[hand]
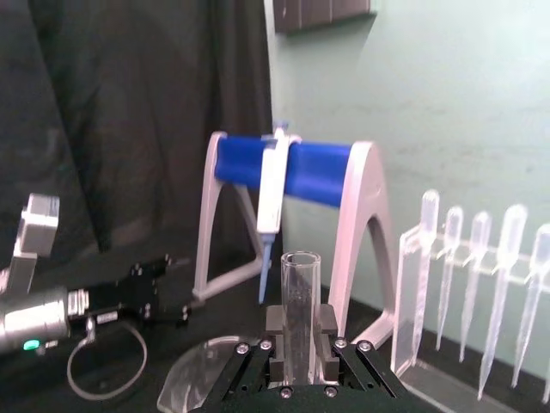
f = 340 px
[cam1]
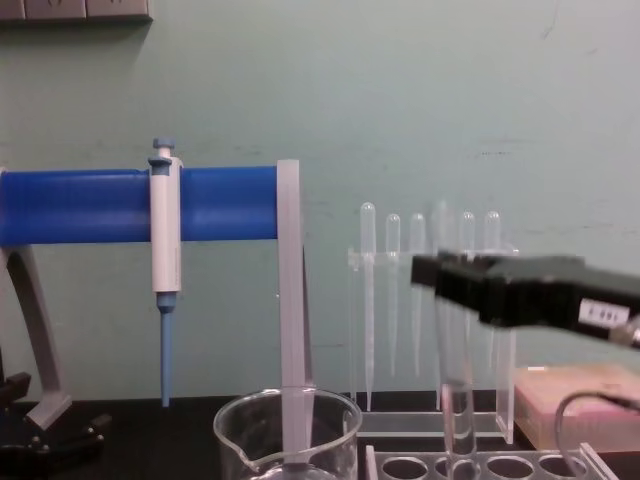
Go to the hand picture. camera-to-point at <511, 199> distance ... 25 inches.
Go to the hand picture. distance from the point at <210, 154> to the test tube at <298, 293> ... 18 inches.
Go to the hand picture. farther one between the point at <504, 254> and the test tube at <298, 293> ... The point at <504, 254>.
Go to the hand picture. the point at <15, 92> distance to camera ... 24 inches.
